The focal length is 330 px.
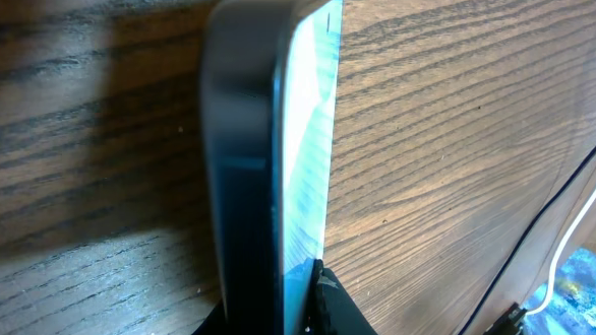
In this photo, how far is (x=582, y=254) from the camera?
0.84m

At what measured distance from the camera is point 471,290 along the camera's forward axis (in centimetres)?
34.3

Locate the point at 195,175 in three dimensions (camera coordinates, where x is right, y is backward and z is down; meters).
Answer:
(-0.028, -0.090, 0.002)

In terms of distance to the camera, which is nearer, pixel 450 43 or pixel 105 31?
pixel 105 31

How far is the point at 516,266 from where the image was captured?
17.14 inches

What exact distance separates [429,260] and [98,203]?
0.703ft

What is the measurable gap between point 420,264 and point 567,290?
95.0cm

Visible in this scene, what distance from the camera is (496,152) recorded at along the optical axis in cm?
21.8

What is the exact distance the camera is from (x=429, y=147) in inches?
6.40

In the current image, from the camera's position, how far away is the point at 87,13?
6.2cm

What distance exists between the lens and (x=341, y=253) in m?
0.15

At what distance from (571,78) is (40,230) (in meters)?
0.32

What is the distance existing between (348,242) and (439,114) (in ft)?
0.24

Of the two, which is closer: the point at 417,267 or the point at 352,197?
the point at 352,197

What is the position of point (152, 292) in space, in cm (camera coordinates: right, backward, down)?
(-4.4, -9.9, 3.8)

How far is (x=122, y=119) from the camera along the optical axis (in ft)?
0.24

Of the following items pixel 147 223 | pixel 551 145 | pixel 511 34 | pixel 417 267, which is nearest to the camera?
pixel 147 223

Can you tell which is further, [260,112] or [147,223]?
[147,223]

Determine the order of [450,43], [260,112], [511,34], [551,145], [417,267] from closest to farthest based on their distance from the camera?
[260,112], [450,43], [511,34], [417,267], [551,145]

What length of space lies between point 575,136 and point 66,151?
1.335ft

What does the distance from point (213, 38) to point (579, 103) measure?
341 millimetres

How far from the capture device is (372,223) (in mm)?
161

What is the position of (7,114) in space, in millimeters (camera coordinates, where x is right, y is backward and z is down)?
(-55, -61, -10)
